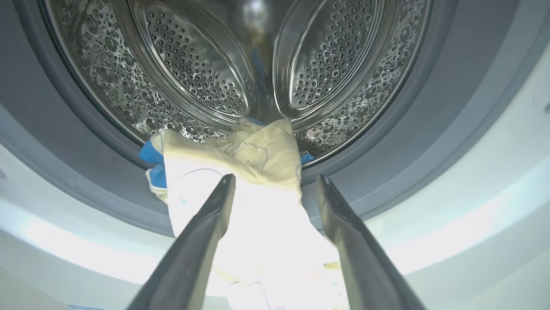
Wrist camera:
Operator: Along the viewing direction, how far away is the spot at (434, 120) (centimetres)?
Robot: Depth: 12.6cm.
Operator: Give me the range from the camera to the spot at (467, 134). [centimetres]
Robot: It's about 12.0cm away.
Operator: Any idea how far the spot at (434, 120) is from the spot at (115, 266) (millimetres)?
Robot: About 308mm.
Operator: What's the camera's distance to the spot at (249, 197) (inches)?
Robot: Close to 6.4in.
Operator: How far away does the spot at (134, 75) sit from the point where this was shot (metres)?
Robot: It's 0.373m away.
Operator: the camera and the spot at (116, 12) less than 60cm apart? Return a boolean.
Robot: true
